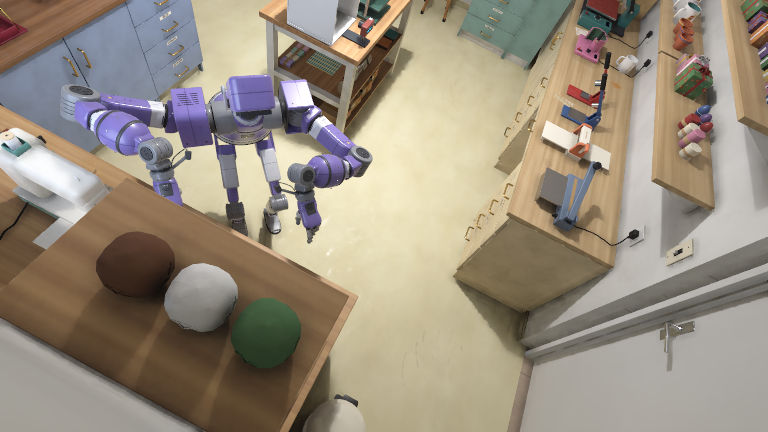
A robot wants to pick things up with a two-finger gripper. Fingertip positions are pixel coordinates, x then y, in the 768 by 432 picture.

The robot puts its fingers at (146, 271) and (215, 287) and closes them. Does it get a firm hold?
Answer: No

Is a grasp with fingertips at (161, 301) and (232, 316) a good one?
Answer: Yes

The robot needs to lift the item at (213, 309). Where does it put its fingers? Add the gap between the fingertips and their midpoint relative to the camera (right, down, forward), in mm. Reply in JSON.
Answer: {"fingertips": [[194, 333], [227, 270]], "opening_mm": 90, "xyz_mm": [-227, 111, 512]}

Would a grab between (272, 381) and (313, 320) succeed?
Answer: No

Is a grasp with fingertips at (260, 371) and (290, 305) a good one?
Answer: Yes

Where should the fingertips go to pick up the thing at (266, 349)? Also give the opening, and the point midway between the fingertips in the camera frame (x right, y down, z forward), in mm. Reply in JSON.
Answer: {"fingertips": [[251, 368], [292, 307]], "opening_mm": 90, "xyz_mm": [-145, 158, 507]}

